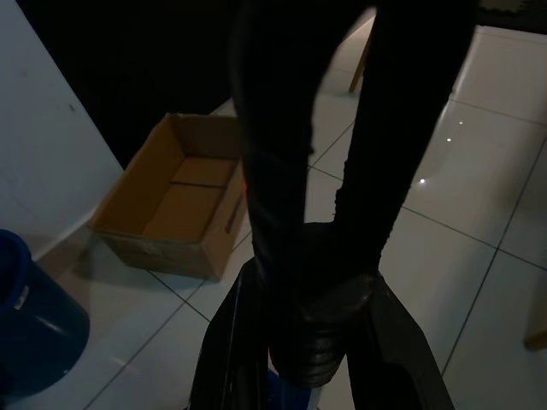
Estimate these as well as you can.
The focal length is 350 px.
depth reading for the spot at (410, 359) - 65 mm
the spot at (311, 329) camera depth - 66 mm
farther of the spot at (22, 289) and the spot at (434, 237) - The spot at (434, 237)
the spot at (124, 245) depth estimate - 856 mm
